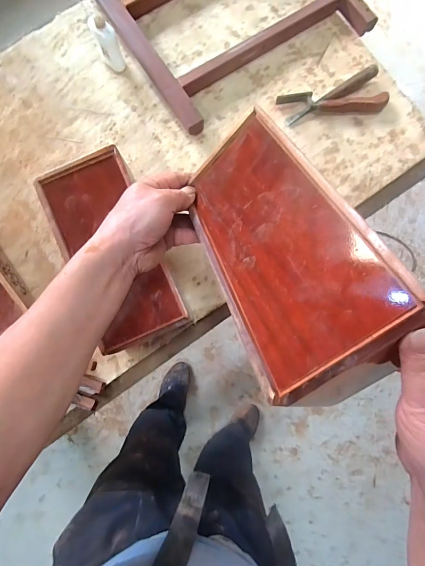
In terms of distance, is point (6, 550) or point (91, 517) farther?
point (6, 550)

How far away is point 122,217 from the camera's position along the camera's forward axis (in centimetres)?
30.9

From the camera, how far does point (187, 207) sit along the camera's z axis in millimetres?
359

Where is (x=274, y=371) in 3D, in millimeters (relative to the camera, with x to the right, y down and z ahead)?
(46, 65, 243)

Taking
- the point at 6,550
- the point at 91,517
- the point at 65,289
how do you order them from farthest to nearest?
the point at 6,550 > the point at 91,517 > the point at 65,289

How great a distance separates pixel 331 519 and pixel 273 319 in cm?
131.9

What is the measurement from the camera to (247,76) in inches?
22.85

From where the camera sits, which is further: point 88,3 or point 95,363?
point 88,3

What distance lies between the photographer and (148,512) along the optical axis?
49.2 cm

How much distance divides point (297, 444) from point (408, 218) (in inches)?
38.69

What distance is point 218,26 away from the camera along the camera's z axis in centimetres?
58.6

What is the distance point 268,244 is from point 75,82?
20.34 inches

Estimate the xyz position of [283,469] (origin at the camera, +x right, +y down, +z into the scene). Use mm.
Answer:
(262, 687, 1213)

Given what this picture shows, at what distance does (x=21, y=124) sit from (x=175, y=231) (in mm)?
406

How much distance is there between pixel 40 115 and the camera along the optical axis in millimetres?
569

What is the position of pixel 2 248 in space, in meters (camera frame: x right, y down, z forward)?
(-0.340, -0.056, 0.535)

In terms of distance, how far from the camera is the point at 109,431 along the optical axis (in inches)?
48.03

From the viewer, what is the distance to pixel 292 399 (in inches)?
9.50

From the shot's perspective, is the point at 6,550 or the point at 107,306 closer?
the point at 107,306

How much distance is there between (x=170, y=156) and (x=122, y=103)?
0.129 m

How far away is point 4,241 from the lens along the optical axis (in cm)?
53.8

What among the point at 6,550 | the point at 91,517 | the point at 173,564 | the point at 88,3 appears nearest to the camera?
the point at 173,564

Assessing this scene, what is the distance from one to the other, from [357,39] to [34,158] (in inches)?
23.78
